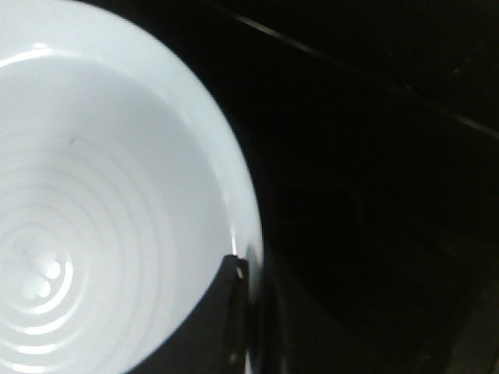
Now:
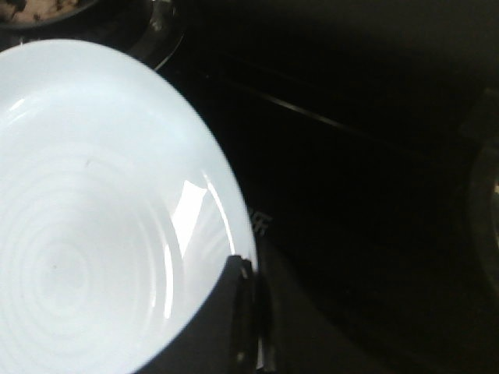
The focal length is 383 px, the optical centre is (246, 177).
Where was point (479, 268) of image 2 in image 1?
out of view
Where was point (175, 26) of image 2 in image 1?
out of view
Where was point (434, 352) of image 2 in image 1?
out of view
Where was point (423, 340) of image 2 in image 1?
out of view
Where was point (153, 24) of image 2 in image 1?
out of view
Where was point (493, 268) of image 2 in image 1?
out of view
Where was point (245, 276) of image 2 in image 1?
on the gripper
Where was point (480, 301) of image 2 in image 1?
out of view
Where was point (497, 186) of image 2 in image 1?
out of view
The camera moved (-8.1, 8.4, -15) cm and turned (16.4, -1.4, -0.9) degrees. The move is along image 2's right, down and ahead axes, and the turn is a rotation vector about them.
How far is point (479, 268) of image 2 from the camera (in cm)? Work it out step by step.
In image 1: out of view, so can't triangulate
Estimated depth ≈ 23.2 cm
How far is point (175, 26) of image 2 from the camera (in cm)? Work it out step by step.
In image 1: out of view, so can't triangulate
Estimated depth ≈ 33.3 cm
